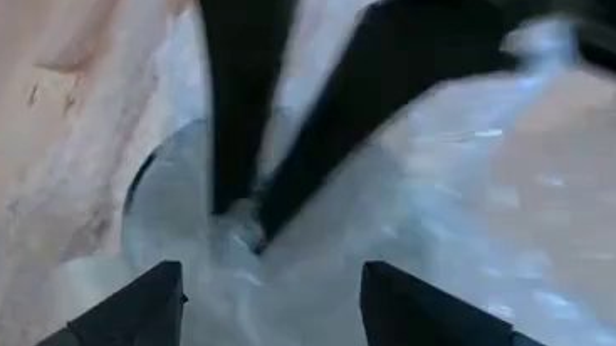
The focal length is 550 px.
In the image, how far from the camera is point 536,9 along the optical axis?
12.2 cm

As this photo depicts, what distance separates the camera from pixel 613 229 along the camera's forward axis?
287 mm

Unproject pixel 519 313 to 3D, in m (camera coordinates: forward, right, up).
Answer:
(0.255, 0.093, -0.063)

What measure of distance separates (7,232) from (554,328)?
0.252m

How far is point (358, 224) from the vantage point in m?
0.150

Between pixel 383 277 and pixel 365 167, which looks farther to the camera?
pixel 365 167

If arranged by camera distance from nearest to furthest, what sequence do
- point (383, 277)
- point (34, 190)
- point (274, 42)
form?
point (383, 277), point (274, 42), point (34, 190)

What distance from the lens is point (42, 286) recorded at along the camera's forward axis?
0.226 m

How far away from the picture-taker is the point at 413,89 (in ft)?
0.430

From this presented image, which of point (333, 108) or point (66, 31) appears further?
point (66, 31)

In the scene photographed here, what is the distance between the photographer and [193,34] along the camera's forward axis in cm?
32.6

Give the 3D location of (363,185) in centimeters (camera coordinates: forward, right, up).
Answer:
(15.0, 1.4, -0.3)

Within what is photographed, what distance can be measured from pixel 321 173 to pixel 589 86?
261mm

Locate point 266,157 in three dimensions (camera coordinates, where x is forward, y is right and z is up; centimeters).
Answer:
(14.4, -1.2, 0.4)

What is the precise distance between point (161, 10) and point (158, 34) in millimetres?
21

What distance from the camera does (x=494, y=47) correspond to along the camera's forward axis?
0.418ft

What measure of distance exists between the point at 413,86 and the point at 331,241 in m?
0.046

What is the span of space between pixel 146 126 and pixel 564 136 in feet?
0.741

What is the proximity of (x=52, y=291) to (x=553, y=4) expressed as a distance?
0.212m

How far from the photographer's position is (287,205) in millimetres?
143

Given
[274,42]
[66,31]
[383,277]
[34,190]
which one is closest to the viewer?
[383,277]

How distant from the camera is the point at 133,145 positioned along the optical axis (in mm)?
275
